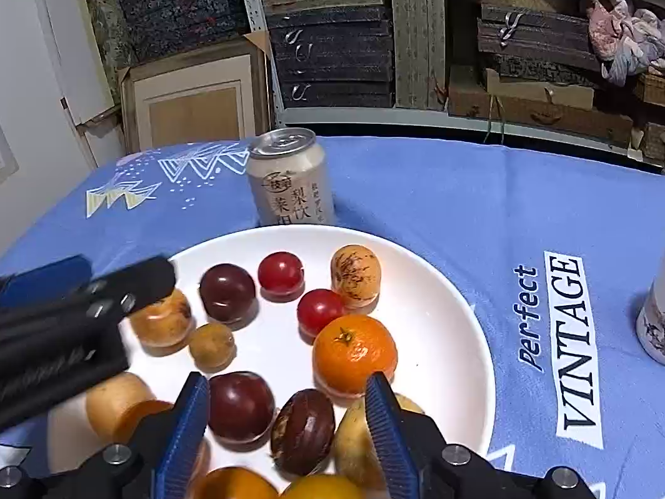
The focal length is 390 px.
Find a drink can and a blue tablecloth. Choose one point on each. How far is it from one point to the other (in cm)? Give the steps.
Drink can: pixel (290, 179), depth ≈ 27.6 cm
Blue tablecloth: pixel (505, 207), depth ≈ 31.0 cm
Gap in the image plane ≈ 19.9 cm
Depth gap = 31.0 - 27.6 = 3.4 cm
Distance = sqrt(gap in the image plane^2 + depth gap^2) = sqrt(19.9^2 + 3.4^2) = 20.2 cm
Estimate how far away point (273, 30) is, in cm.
106.3
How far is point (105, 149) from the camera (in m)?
1.373
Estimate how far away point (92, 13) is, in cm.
108.1
